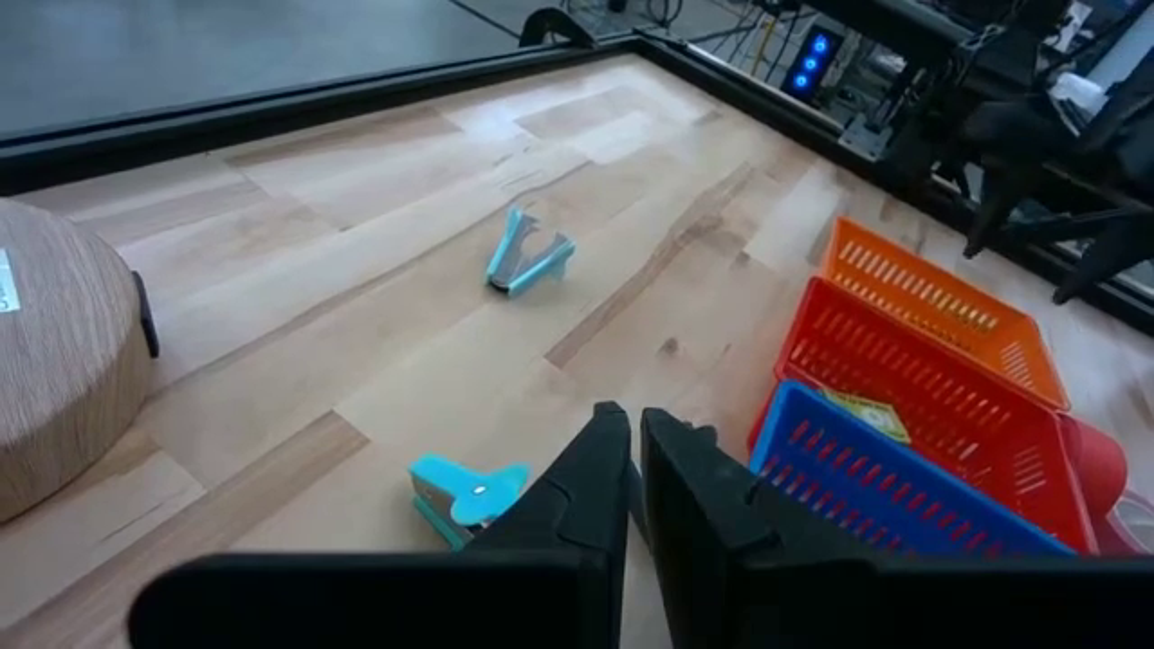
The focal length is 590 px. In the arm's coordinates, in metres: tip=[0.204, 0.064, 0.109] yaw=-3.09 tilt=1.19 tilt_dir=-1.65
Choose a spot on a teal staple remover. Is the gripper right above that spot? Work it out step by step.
Teal staple remover: at (466, 496)
Where the gripper would land: below the image
Error right in the image ~ -0.021 m
Error up in the image ~ 0.046 m
Image right, in the arm's axes = (cos(yaw), sin(yaw)) = (cos(-3.09), sin(-3.09)) = (-0.999, -0.052)
Image up, in the arm's axes = (-sin(yaw), cos(yaw)) = (0.052, -0.999)
Move = error right * image right + error up * image up = -0.021 * (-0.999, -0.052) + 0.046 * (0.052, -0.999) = (0.023, -0.045) m
New position = tip + move = (0.204, 0.064) + (0.023, -0.045) = (0.227, 0.019) m
Distance to move = sqrt(0.023**2 + (-0.045)**2) = 0.051 m
Lined up (within 0.02 m)? 0.051 >= 0.02, so no
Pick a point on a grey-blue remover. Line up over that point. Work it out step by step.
Grey-blue remover: at (525, 262)
Where the gripper would land: below the image
Error right in the image ~ -0.006 m
Error up in the image ~ 0.223 m
Image right, in the arm's axes = (cos(yaw), sin(yaw)) = (cos(-3.09), sin(-3.09)) = (-0.999, -0.052)
Image up, in the arm's axes = (-sin(yaw), cos(yaw)) = (0.052, -0.999)
Move = error right * image right + error up * image up = -0.006 * (-0.999, -0.052) + 0.223 * (0.052, -0.999) = (0.018, -0.222) m
New position = tip + move = (0.204, 0.064) + (0.018, -0.222) = (0.222, -0.158) m
Distance to move = sqrt(0.018**2 + (-0.222)**2) = 0.223 m
Already lined up (within 0.02 m)? 0.223 >= 0.02, so no
